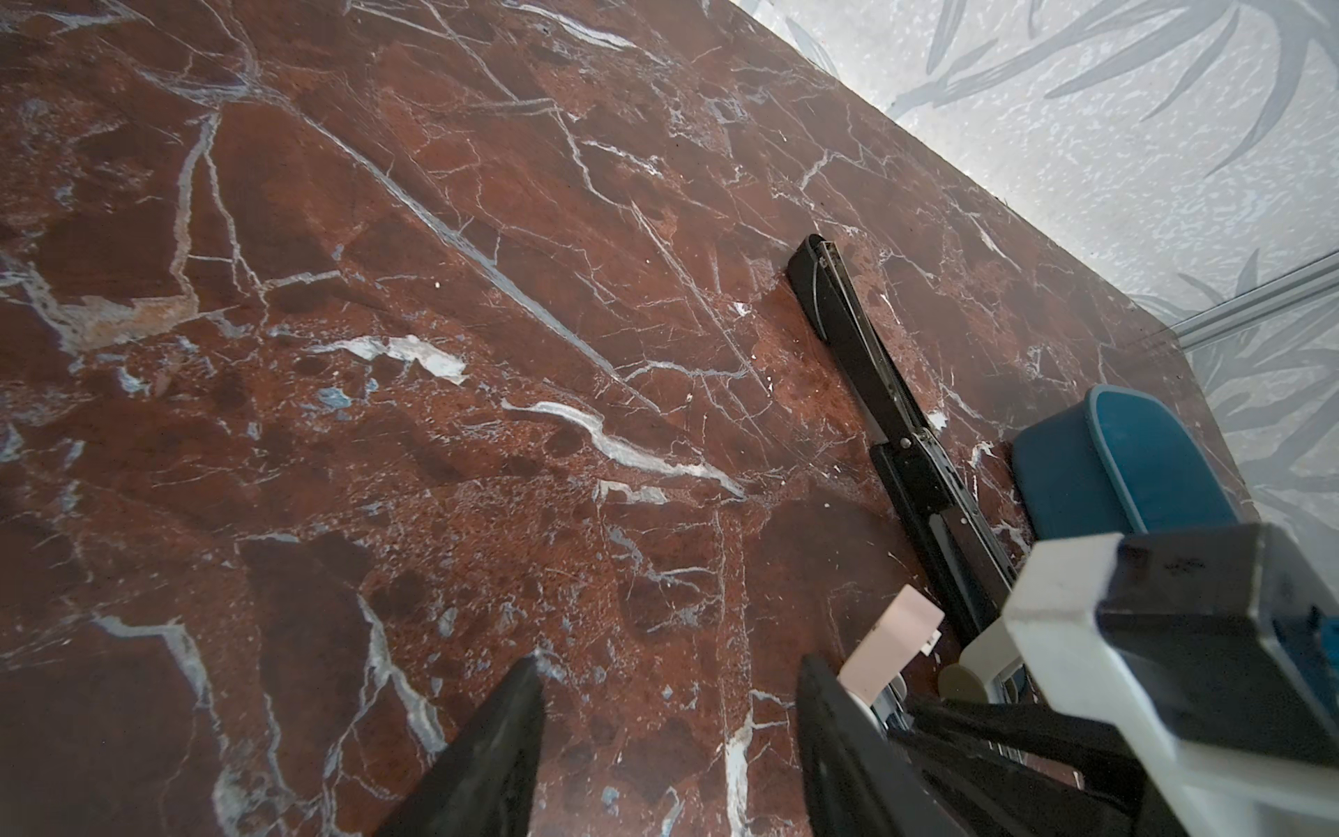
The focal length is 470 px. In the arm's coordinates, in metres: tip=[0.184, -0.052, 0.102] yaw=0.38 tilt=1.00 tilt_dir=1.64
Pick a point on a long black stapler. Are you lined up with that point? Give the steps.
Long black stapler: pixel (862, 377)
Where the gripper would land if lowered straight down: (545, 679)
Offset right in the image ≈ 0.182 m
Offset up in the image ≈ 0.158 m
Image right, in the arm's axes = (cos(yaw), sin(yaw)) = (cos(0.38), sin(0.38)) = (0.929, 0.371)
Image up, in the arm's axes = (-sin(yaw), cos(yaw)) = (-0.371, 0.929)
Move = offset right × image right + offset up × image up = 0.182 × (0.929, 0.371) + 0.158 × (-0.371, 0.929) = (0.110, 0.214) m
New position = tip + move = (0.184, -0.052) + (0.110, 0.214) = (0.294, 0.162) m
Distance to move = √(0.110² + 0.214²) = 0.241 m
Lined up (within 0.02 m)? 0.241 ≥ 0.02, so no
